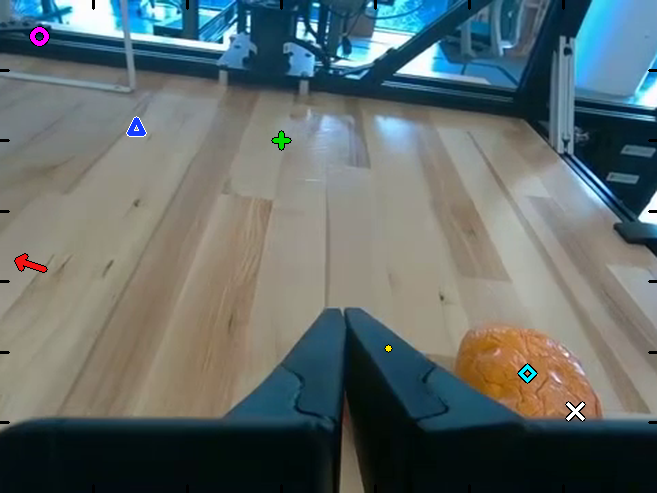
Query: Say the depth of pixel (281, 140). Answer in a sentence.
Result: The estimated depth of pixel (281, 140) from the camera is 45.9 cm.
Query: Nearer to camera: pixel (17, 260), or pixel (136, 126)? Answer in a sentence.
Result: Comparing pixel (17, 260) and pixel (136, 126), the smaller distance from the camera belongs to pixel (17, 260).
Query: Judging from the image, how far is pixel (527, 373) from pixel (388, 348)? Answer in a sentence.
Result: The estimated distance from pixel (388, 348) to pixel (527, 373) is 13.1 cm.
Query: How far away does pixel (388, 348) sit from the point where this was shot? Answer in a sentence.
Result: From the viewpoint of this photo, pixel (388, 348) is 8.2 cm away.
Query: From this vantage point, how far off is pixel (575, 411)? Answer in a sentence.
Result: Pixel (575, 411) sits 17.5 cm from the camera.
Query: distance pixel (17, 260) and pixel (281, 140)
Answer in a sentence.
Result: A string stretched from pixel (17, 260) to pixel (281, 140) would measure 27.0 cm.
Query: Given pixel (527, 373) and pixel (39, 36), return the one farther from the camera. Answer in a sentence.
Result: Of pixel (527, 373) and pixel (39, 36), the more distant from the viewpoint is pixel (39, 36).
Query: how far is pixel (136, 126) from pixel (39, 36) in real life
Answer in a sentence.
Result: The segment joining pixel (39, 36) and pixel (136, 126) has a length of 30.2 cm.
